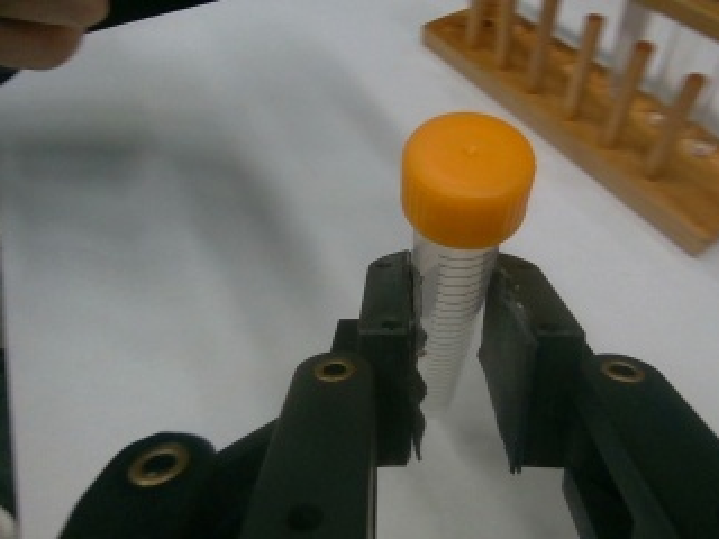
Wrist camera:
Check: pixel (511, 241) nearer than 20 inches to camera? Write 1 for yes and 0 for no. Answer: 1
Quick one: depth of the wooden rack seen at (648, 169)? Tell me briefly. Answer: It's 9.3 inches away.
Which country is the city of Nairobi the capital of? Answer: Nairobi is the capital of Kenya.
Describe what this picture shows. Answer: A dark gripper holds a clear tube with an orange screw cap over a white surface, with a wooden pegged rack behind it and part of a hand at the upper left.
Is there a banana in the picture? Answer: No, there isn't.
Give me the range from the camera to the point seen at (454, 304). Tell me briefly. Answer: It's about 3.4 inches away.
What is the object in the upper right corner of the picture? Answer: A wooden rack with pegs
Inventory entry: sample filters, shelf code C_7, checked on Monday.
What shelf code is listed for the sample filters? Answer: The shelf code listed for the sample filters is C_7.
